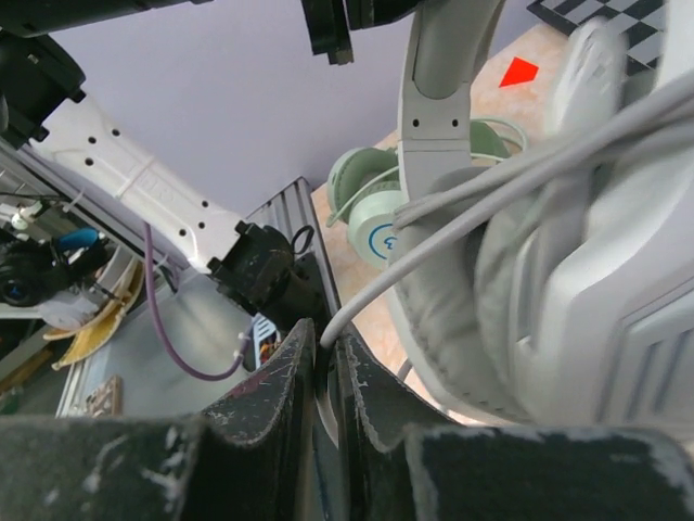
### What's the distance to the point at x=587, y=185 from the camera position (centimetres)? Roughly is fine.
11 cm

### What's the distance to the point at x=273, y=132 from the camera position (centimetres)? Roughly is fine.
76 cm

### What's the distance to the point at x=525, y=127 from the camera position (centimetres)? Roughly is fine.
56 cm

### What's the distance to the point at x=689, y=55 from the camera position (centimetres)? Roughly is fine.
9 cm

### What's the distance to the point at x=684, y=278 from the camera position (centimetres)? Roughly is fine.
10 cm

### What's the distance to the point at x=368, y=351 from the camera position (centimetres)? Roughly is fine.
11 cm

